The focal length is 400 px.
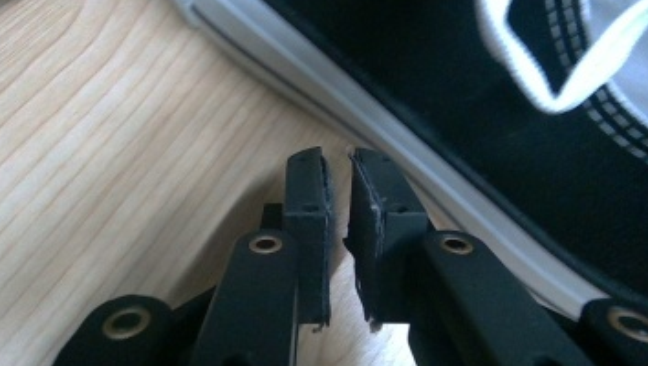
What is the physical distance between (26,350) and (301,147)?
93 mm

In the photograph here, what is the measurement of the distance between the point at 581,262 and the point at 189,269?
0.103 metres

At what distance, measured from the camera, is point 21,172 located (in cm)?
11.2

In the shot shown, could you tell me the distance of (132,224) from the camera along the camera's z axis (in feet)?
0.369

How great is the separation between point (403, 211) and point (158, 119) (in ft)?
0.278

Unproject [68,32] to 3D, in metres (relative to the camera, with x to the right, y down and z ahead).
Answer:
(-0.086, -0.051, 0.126)

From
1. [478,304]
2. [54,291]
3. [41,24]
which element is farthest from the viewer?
[41,24]

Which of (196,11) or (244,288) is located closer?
(244,288)

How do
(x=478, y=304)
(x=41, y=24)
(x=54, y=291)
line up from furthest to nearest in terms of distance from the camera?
(x=41, y=24) → (x=54, y=291) → (x=478, y=304)

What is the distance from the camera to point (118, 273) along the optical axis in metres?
0.108

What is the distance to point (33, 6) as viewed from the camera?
12.7 cm

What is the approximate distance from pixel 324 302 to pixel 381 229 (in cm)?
2.0

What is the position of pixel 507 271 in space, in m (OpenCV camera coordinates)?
(0.029, 0.014, 0.066)

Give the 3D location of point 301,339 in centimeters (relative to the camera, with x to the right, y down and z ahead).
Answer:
(-0.6, 4.3, 10.9)

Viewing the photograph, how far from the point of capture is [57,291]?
0.345 ft

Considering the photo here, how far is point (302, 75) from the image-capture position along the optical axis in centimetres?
11.8

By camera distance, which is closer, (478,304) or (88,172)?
(478,304)

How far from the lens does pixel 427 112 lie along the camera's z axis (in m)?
0.117

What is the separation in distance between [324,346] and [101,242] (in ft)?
0.228

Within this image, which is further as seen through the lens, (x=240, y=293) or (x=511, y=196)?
(x=511, y=196)

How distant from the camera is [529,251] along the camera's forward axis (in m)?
0.104

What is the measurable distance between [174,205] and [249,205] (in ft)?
0.073

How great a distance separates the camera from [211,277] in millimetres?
111
